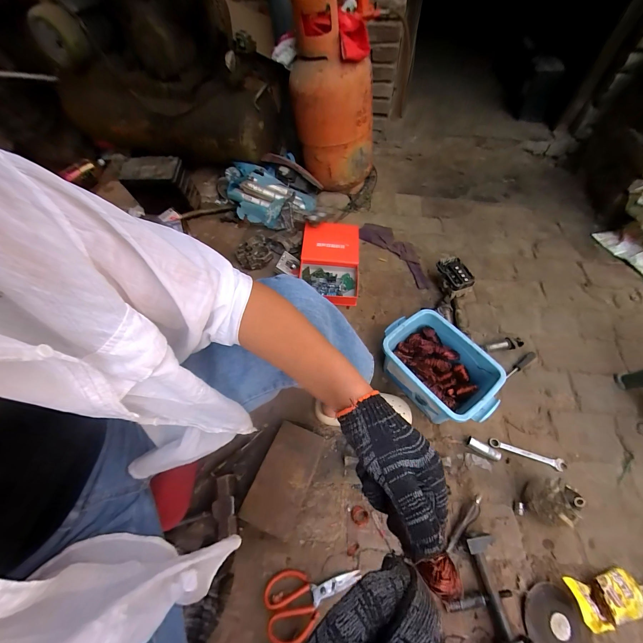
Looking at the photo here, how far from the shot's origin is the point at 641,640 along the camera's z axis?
20.67 inches

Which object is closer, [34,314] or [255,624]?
[34,314]

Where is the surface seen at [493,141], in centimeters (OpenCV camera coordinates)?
(76.0, -79.5, 125.1)

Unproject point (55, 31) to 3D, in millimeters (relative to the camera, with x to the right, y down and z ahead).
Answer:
(-969, -1056, 1029)

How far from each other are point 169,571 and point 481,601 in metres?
0.59

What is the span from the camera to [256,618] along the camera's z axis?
56.4 cm

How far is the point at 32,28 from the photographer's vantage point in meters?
1.03

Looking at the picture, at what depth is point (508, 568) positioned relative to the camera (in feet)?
1.94

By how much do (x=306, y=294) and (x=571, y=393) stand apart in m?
0.83

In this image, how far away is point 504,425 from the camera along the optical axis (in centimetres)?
74.3

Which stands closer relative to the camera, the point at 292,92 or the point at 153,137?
the point at 292,92

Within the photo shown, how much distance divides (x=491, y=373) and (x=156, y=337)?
729 mm

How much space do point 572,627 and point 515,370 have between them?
0.53 metres

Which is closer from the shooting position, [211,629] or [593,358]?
[211,629]

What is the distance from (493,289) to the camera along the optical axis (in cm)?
98.2

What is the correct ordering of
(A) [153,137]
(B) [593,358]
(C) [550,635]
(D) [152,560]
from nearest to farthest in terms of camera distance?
(D) [152,560]
(C) [550,635]
(B) [593,358]
(A) [153,137]

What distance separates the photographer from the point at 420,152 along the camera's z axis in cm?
136.1

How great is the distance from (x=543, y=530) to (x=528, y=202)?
3.761 ft

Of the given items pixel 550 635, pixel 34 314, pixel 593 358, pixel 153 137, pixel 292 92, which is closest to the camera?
pixel 34 314

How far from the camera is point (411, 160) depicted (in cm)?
139.4

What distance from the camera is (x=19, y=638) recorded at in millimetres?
217

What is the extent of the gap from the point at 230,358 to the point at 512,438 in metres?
0.74

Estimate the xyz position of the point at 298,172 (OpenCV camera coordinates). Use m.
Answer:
(-0.092, -0.601, 1.141)
